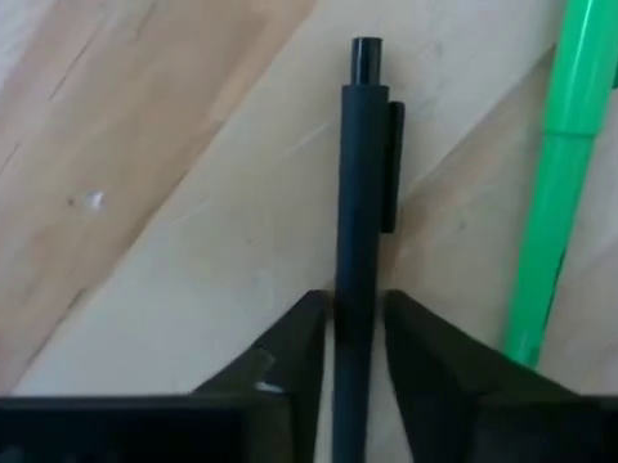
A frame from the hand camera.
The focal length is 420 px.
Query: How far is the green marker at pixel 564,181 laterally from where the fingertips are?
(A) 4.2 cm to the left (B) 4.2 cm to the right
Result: B
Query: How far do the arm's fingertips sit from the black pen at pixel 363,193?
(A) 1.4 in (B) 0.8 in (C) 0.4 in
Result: A
